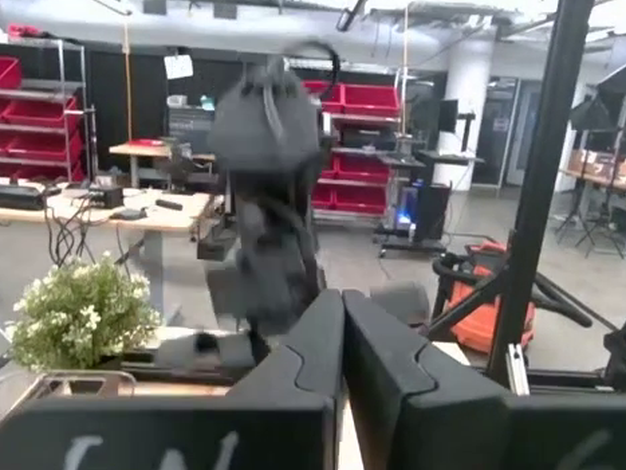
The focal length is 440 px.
Relative to the camera, the spot at pixel (598,51) sits at a depth of 4.86 meters.
Relative to the camera, the spot at pixel (539,363) sits at a depth of 2.52 meters.
Relative to the camera, the spot at pixel (443,177) sits at a depth of 4.16 meters.
Relative to the camera, the spot at pixel (601,153) sits at a depth of 5.14 meters.
Relative to the camera, the spot at pixel (515,93) sits at a depth of 5.14 meters.
Relative to the camera, the spot at pixel (475,96) sits at a depth of 5.06 meters.
The spot at pixel (193,308) is at a depth of 2.80 meters.
